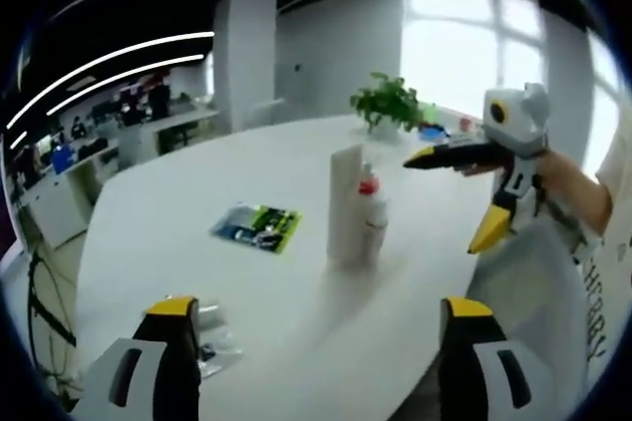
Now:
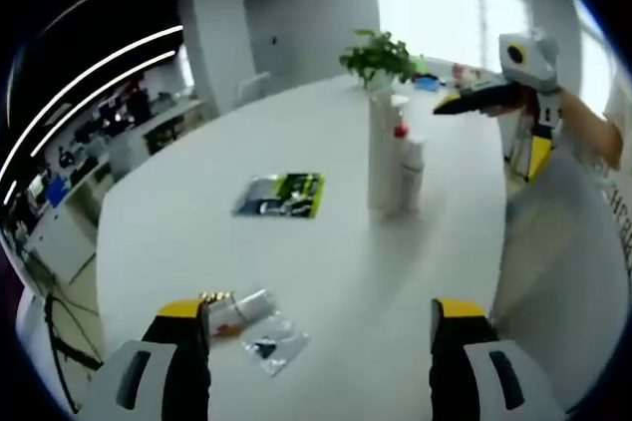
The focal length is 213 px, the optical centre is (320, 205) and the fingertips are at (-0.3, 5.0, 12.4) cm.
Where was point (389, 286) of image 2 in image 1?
[330, 329]
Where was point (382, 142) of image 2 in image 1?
[345, 196]
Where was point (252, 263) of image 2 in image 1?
[215, 281]
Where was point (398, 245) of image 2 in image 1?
[349, 295]
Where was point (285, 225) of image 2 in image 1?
[252, 255]
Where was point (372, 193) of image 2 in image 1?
[330, 242]
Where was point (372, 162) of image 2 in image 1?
[333, 214]
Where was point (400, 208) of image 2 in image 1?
[359, 259]
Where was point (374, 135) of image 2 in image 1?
[336, 188]
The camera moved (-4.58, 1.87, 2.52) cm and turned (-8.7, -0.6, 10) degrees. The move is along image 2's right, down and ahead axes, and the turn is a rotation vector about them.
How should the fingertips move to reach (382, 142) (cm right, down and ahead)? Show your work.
Same point in image 1: (345, 196)
Lens distortion: too large to triangulate
Depth by eye ≈ 21.8 cm
Right of the camera ≈ 6.7 cm
Down from the camera ≈ -7.0 cm
From the fingertips = (right, down, depth) − fingertips = (6.7, -7.0, 21.8) − (-0.3, 5.0, 12.4) = (7.0, -12.0, 9.4) cm
Would the fingertips close on that exact spot? no
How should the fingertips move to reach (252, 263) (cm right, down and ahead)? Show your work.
Same point in image 1: (215, 281)
Lens distortion: too large to triangulate
Depth by eye ≈ 27.8 cm
Right of the camera ≈ -9.5 cm
Down from the camera ≈ 8.1 cm
From the fingertips = (right, down, depth) − fingertips = (-9.5, 8.1, 27.8) − (-0.3, 5.0, 12.4) = (-9.2, 3.1, 15.4) cm
Would the fingertips close on that exact spot? no
